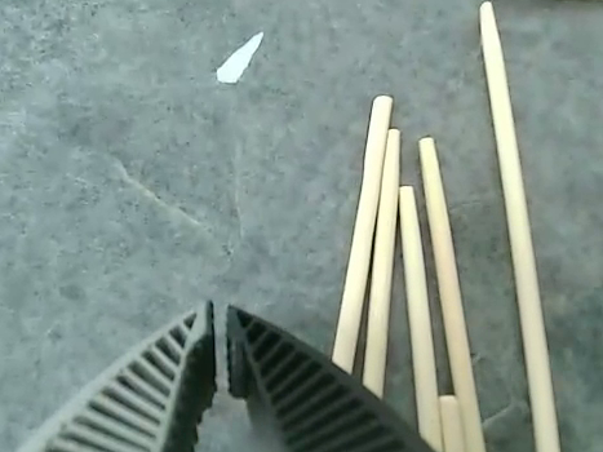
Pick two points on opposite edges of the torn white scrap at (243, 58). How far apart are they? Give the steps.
Real size ≈ 1.6 cm
Edge pixels: (220, 82), (261, 41)
Apparent size = sqrt((261 - 220)^2 + (82 - 41)^2) = 58 px
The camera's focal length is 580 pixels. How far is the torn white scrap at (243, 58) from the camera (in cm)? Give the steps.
Distance from the camera = focal length * real size / apparent size = 580 * 1.6 / 58 = 16.0 cm
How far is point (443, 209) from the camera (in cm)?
15.6
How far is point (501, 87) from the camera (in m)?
0.165
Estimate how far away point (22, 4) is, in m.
0.162
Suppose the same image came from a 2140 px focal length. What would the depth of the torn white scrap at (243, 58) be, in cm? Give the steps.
Distance from the camera = focal length * real size / apparent size = 2140 * 1.6 / 58 = 59.0 cm
